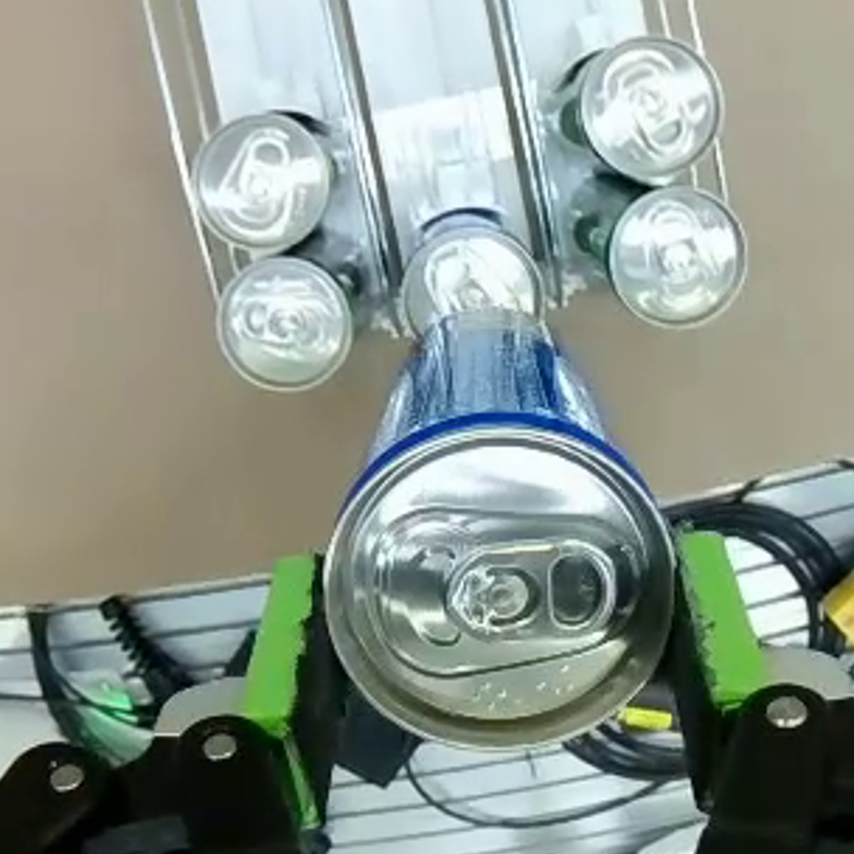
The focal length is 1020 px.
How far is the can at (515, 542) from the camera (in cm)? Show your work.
True size ≈ 4.6 cm
Edges: (359, 476), (669, 608)
Apparent size = √((669 - 359)² + (608 - 476)²) = 337 px
Depth = focal length × true size / apparent size = 1020 × 4.6 / 337 = 13.9 cm
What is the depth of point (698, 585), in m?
0.13
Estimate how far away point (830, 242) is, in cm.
49.9
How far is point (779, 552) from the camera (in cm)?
68.6
